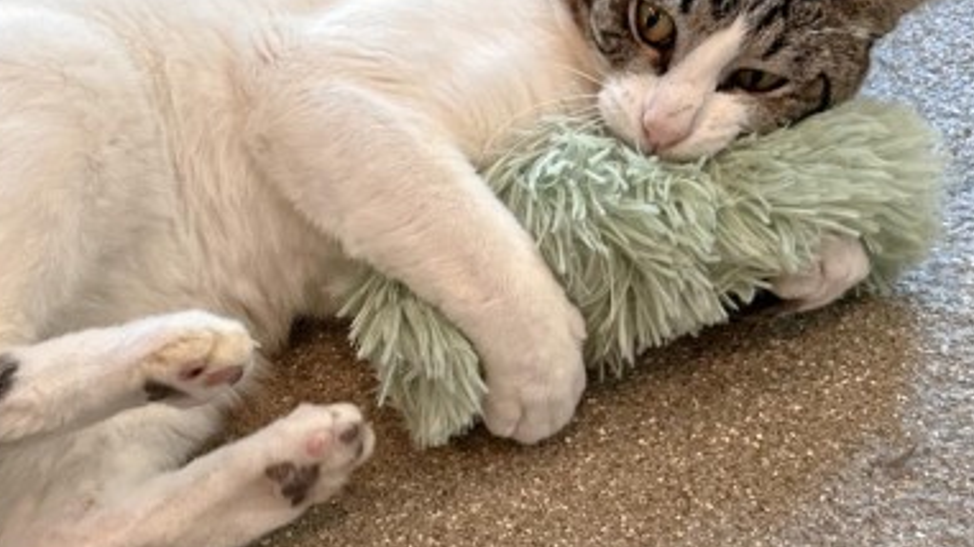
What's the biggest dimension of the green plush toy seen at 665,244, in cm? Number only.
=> 23.0
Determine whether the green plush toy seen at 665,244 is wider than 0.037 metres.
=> Yes
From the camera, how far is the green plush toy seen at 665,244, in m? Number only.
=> 0.870
